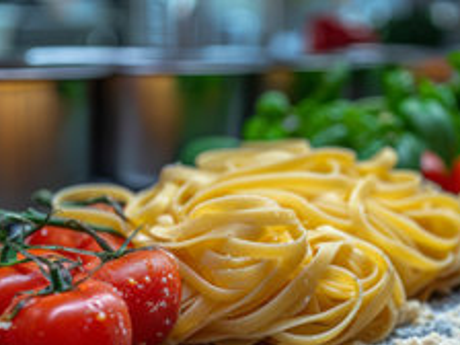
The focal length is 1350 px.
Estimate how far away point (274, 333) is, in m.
0.634
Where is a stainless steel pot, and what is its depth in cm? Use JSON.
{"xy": [161, 101], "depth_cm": 88.2}
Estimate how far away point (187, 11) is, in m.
1.036
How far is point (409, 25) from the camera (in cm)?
147.2
